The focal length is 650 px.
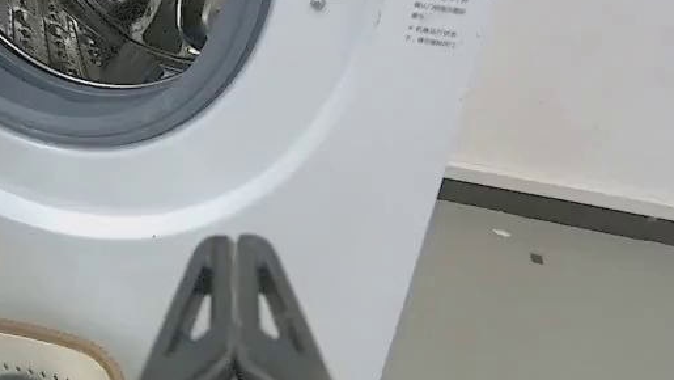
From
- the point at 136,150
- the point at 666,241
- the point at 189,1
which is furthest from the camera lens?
the point at 666,241

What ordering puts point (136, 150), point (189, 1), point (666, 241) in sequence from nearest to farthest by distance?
1. point (136, 150)
2. point (189, 1)
3. point (666, 241)

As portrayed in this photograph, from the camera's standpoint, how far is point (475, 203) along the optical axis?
42.31 inches

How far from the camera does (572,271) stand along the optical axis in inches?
38.70

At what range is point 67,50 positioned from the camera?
0.771 m

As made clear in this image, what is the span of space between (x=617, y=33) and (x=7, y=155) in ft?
2.475

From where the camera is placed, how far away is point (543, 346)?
0.848 meters

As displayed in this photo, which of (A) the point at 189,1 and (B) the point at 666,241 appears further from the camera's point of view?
(B) the point at 666,241

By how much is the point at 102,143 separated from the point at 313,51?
0.624ft

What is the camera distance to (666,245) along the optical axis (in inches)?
41.84

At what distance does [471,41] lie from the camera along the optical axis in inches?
15.65

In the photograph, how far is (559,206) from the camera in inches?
41.08

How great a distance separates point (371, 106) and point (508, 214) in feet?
2.286

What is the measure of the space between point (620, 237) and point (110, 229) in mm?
820

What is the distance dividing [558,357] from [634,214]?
12.07 inches

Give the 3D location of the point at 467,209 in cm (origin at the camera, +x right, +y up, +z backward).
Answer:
(20.2, -3.2, -107.8)

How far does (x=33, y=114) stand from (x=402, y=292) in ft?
1.075

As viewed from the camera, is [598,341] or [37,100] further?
[598,341]

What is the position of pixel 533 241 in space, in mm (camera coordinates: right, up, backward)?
(288, -79, -1028)

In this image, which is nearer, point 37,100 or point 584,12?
point 37,100

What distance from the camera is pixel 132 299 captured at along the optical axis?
0.566m

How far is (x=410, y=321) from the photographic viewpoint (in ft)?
2.759

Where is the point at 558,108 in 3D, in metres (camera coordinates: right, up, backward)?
(0.299, 0.112, -0.962)
